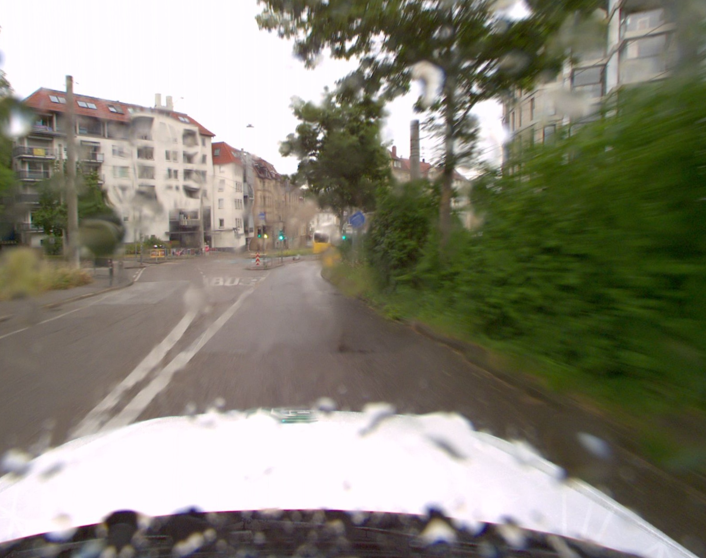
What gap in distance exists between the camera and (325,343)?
7.08m

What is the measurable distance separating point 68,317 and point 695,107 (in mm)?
11512

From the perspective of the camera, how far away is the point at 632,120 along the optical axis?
358 centimetres

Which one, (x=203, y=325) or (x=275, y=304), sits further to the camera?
(x=275, y=304)

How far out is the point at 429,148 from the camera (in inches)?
367

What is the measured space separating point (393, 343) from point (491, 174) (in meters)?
2.99

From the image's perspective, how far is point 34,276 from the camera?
13.6 metres

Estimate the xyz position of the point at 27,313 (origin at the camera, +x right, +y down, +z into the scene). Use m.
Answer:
(-8.54, 0.93, 10.05)

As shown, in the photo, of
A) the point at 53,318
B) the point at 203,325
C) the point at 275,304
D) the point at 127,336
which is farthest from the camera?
the point at 275,304

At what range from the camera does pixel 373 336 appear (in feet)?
25.5

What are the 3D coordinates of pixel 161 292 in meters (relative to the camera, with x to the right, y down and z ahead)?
(-7.11, 0.52, 14.94)

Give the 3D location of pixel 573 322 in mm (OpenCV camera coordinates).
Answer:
(2150, 414, 4921)

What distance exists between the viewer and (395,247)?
12.0 metres

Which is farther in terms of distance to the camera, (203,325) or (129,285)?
(129,285)

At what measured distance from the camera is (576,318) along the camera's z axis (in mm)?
4761

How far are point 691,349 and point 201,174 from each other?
69207 millimetres

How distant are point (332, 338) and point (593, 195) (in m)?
4.22

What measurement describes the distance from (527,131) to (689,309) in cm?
367

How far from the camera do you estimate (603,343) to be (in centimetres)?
463

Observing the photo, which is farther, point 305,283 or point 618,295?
point 305,283

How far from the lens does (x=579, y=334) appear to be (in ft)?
15.4

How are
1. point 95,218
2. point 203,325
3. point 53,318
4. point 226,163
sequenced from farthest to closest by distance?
1. point 226,163
2. point 95,218
3. point 53,318
4. point 203,325

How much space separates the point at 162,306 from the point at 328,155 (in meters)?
9.26
